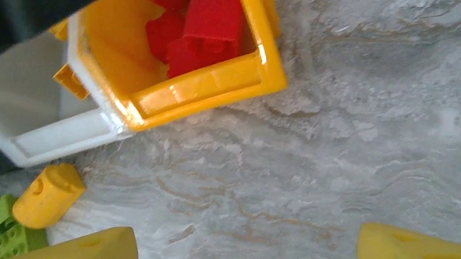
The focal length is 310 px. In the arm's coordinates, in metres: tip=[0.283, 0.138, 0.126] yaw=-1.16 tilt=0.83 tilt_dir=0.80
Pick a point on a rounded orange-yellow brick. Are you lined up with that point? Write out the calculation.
Rounded orange-yellow brick: at (48, 194)
Going straight down, the gripper lands at: (315, 229)
Gap right in the image ≈ -0.208 m
Gap up in the image ≈ 0.028 m
Image right, in the arm's axes = (cos(yaw), sin(yaw)) = (cos(-1.16), sin(-1.16)) = (0.399, -0.917)
Image up, in the arm's axes = (-sin(yaw), cos(yaw)) = (0.917, 0.399)
Move = gap right * image right + gap up * image up = -0.208 * (0.399, -0.917) + 0.028 * (0.917, 0.399) = (-0.057, 0.202) m
Goal = tip + move = (0.283, 0.138) + (-0.057, 0.202) = (0.226, 0.340) m
Distance to move = sqrt((-0.057)^2 + 0.202^2) = 0.210 m
Lined up (within 0.02 m)? 0.210 >= 0.02, so no
